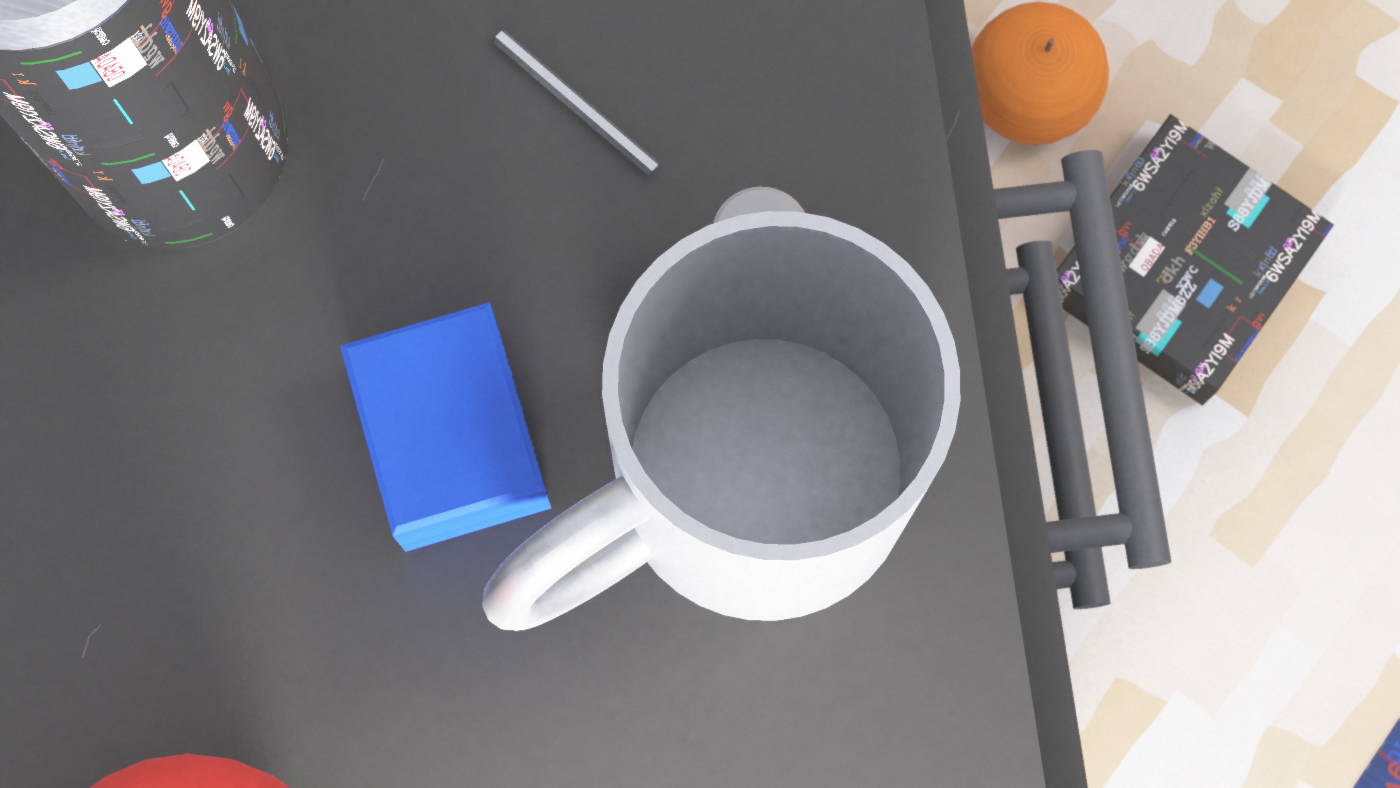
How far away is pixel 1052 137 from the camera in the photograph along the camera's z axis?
940mm

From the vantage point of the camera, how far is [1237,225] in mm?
933

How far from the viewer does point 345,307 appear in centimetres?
52.1

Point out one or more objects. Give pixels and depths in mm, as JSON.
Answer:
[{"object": "mug", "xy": [754, 426], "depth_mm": 511}, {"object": "block", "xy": [445, 427], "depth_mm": 488}]

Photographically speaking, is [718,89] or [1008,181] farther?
[1008,181]

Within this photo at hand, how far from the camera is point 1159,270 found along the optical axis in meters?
0.93

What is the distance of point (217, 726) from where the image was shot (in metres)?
0.50

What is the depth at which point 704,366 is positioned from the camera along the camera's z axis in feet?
1.69

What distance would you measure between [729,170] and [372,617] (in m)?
0.13

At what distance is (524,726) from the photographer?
500mm

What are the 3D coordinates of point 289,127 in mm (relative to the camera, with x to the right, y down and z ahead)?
(-98, -64, 530)

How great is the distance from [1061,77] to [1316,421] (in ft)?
0.60

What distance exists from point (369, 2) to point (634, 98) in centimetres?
6.9

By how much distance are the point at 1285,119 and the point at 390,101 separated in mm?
555

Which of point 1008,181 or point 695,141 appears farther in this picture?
point 1008,181

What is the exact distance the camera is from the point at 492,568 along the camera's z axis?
50.7 cm

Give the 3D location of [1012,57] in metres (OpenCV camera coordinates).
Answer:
(0.130, -0.140, 0.924)
